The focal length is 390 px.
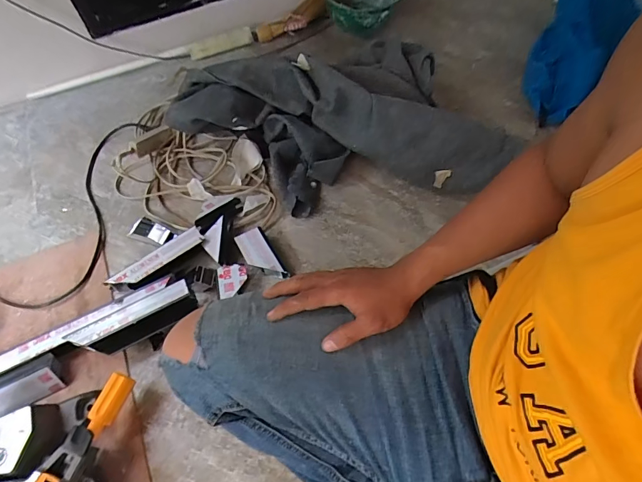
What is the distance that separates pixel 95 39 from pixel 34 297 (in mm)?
691

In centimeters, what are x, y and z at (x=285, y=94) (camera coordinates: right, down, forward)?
(-7.9, -32.0, 84.7)

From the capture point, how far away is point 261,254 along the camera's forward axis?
775 mm

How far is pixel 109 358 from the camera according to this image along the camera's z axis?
716 mm

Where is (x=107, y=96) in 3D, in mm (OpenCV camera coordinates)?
(-593, -401, 1074)

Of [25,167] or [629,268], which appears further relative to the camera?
[25,167]

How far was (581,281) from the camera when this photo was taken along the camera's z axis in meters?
0.255

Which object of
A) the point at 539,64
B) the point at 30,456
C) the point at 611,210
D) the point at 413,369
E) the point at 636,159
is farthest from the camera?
the point at 539,64

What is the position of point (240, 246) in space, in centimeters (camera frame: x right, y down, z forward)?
(-16.3, 1.1, 78.1)

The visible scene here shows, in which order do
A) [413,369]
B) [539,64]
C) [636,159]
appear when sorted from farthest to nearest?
[539,64] → [413,369] → [636,159]

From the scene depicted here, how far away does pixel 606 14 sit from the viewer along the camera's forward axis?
36.67 inches

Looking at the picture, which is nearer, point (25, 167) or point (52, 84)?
point (25, 167)

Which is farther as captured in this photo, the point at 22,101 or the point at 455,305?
the point at 22,101

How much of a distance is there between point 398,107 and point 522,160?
416 mm

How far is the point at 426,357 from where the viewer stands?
443 mm

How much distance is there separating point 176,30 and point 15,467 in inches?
43.19

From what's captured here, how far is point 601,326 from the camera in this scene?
0.809 feet

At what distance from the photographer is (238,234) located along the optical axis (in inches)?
32.48

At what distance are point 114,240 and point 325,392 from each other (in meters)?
0.644

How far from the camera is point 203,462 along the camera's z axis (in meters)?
0.632

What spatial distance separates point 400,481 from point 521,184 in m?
0.355

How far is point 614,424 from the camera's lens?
0.826 feet

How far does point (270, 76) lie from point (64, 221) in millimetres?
569
